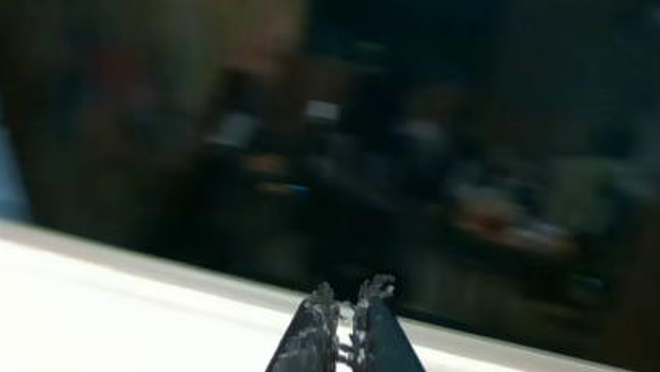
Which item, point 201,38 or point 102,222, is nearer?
point 201,38

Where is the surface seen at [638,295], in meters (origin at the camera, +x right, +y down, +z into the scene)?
(0.410, 0.145, 0.696)

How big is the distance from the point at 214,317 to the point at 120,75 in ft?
0.909

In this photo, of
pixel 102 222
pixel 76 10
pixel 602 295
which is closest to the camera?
pixel 76 10

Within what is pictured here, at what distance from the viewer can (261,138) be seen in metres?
0.582

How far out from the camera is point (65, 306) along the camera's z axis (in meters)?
0.550

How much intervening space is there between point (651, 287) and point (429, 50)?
443 millimetres

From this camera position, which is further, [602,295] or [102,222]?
[602,295]

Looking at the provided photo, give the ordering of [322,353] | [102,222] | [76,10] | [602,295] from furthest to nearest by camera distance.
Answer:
1. [602,295]
2. [102,222]
3. [76,10]
4. [322,353]

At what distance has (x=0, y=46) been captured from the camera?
1.858 ft

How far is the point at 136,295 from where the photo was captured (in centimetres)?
55.2

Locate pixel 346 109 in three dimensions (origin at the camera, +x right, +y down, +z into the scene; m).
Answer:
(0.019, -0.086, 0.578)

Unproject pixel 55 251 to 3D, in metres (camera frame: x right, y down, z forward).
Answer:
(-0.304, 0.072, 0.589)

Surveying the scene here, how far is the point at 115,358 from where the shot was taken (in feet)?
1.814

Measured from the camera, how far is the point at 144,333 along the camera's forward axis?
545mm

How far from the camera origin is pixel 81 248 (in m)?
0.592

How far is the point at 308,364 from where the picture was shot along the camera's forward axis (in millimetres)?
76

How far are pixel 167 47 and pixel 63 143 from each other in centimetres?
15.9

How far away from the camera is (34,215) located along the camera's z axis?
60.3 cm

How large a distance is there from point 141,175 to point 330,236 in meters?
0.223

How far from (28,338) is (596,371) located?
1.928 ft

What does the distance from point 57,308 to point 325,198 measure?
303 mm

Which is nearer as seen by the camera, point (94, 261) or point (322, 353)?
point (322, 353)
